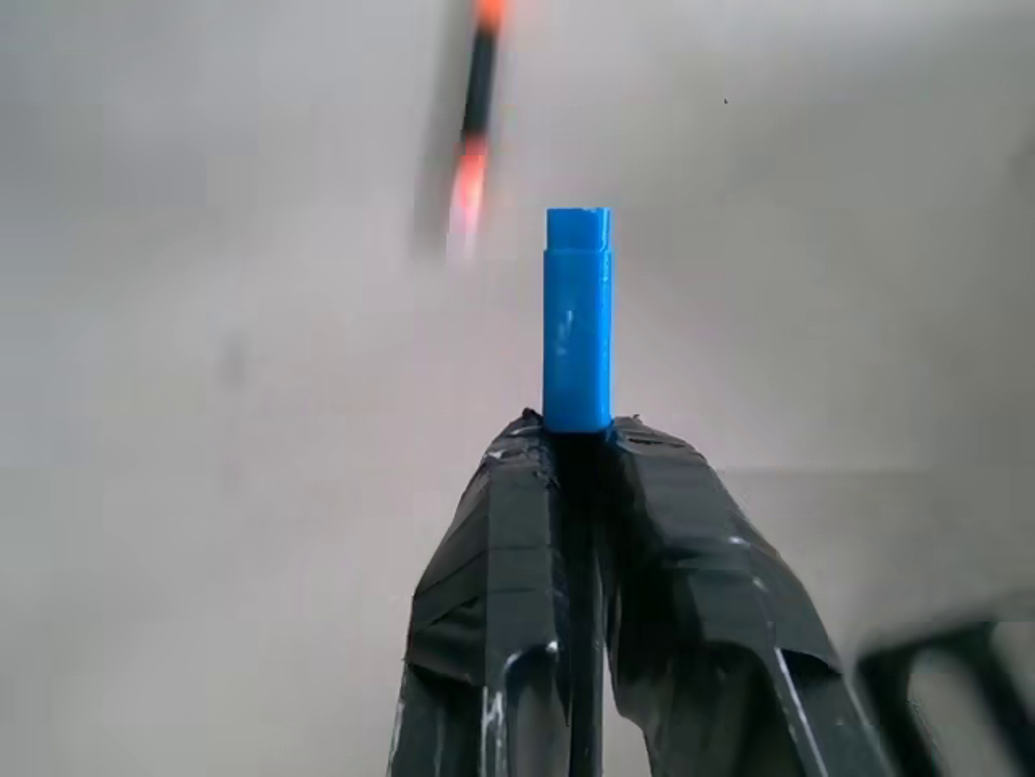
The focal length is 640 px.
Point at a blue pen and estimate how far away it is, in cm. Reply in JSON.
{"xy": [578, 314], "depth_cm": 9.1}
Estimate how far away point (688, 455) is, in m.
0.079
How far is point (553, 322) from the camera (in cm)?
9.2
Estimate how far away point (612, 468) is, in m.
0.083
